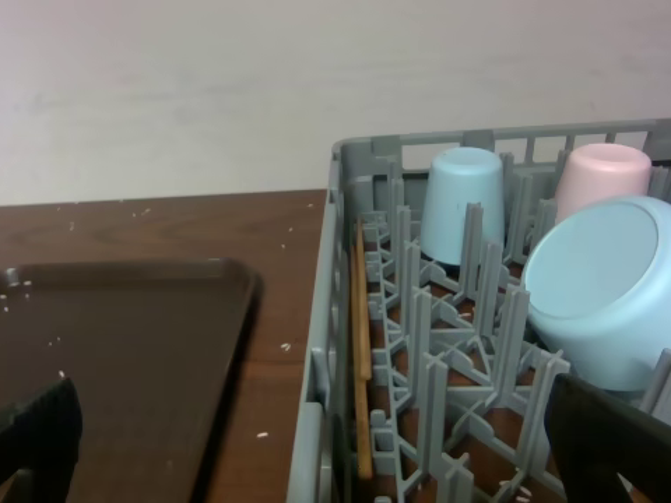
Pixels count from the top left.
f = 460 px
Q1. Relative to my fingertips, how far to the side is the light-blue cup located at <463, 203>?
a: left 116 millimetres b: right 116 millimetres
A1. b

Q2. Does the end effector have to travel left to line up with the large brown serving tray located at <83, 350>?
a: No b: Yes
A2. b

Q3. gap between jaw tips and the upturned bowl located at <636, 295>?
a: 334 millimetres b: 204 millimetres
A3. b

Q4. The pale cup located at <604, 175> closer than 700 millimetres to the fingertips?
a: Yes b: No
A4. a

Q5. How far away along the pointing direction is the light-blue cup located at <463, 203> from the gripper fingertips?
a: 565 millimetres b: 274 millimetres
A5. b

